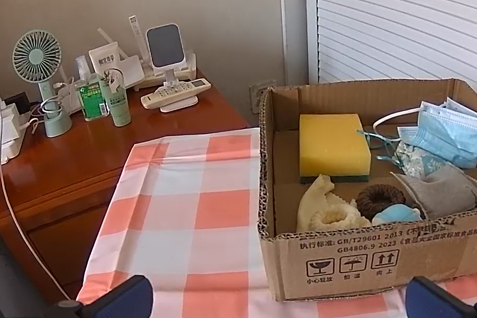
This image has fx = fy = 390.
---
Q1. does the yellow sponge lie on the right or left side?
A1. right

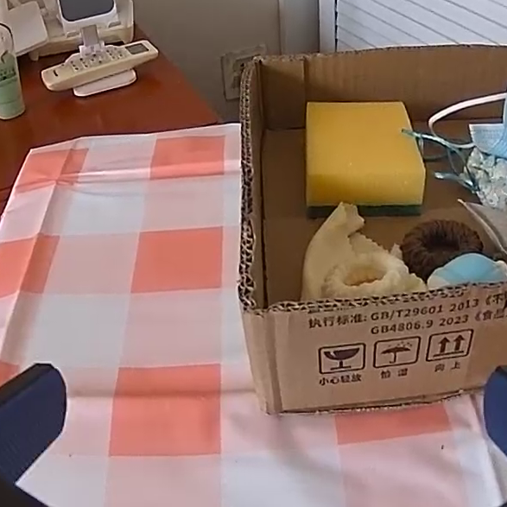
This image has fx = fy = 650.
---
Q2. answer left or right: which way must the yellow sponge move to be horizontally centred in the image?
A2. left

